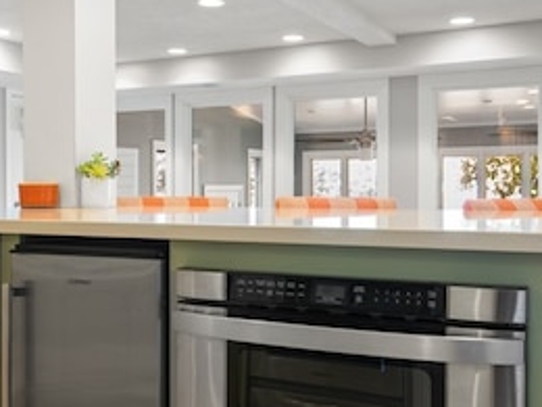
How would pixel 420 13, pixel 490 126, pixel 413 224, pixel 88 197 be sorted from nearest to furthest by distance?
1. pixel 413 224
2. pixel 88 197
3. pixel 420 13
4. pixel 490 126

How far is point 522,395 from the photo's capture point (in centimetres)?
107

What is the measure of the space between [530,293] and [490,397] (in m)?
0.16

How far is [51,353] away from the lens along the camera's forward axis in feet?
4.81

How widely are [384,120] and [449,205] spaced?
2.99ft

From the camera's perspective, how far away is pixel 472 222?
55.8 inches

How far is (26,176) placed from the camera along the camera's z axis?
267cm

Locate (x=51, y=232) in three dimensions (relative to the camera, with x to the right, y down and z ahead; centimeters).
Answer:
(-43, 6, 146)

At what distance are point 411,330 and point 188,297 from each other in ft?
1.33

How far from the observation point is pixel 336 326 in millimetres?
1199

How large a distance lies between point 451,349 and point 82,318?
2.32ft

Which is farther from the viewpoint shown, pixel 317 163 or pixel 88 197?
pixel 317 163

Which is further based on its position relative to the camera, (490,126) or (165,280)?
(490,126)

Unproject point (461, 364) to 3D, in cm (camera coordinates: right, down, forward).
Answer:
(27, 23, 109)

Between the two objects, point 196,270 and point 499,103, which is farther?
point 499,103

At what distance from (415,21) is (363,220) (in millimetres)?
4382

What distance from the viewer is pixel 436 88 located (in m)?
6.37

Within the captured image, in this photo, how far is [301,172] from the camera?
23.1 ft

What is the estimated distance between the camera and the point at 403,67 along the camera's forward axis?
6.12 metres

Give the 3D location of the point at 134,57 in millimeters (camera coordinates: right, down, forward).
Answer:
(-1245, -1322, 6898)

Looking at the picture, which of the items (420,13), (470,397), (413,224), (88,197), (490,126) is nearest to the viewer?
(470,397)

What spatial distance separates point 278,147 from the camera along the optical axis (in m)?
7.09

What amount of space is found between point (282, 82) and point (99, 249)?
18.1 feet
